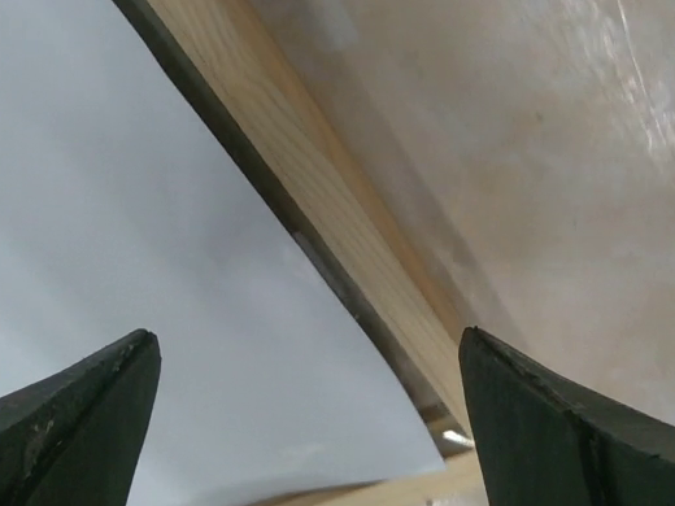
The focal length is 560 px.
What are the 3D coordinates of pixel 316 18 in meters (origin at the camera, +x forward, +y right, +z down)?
(0.148, -0.006, -0.062)

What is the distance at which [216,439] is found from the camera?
0.728ft

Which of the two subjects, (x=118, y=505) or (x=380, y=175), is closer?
(x=118, y=505)

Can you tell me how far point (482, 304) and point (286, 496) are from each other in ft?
0.39

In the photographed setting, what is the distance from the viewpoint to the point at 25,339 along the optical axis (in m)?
0.21

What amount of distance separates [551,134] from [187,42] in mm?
103

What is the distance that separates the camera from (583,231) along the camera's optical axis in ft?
0.53

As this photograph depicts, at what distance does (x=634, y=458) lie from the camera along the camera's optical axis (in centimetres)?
6.9

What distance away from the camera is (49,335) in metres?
0.21

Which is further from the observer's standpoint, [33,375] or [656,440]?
[33,375]

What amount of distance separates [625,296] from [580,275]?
0.049ft

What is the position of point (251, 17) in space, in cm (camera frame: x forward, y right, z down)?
(15.0, -2.3, -6.3)

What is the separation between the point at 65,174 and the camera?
180 mm

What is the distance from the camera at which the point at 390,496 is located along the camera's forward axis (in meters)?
0.22

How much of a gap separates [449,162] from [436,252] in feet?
0.09

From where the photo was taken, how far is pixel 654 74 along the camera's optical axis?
14.2 cm

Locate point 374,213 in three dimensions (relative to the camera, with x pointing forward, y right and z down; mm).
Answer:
(169, 11, -12)

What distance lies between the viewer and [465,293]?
0.18 m

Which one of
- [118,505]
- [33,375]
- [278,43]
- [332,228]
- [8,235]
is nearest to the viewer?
[118,505]

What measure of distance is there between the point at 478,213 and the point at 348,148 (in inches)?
1.66

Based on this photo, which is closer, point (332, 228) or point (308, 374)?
point (332, 228)

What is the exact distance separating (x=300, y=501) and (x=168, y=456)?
58mm

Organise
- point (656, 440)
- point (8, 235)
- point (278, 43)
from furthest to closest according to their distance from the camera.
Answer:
point (8, 235) → point (278, 43) → point (656, 440)
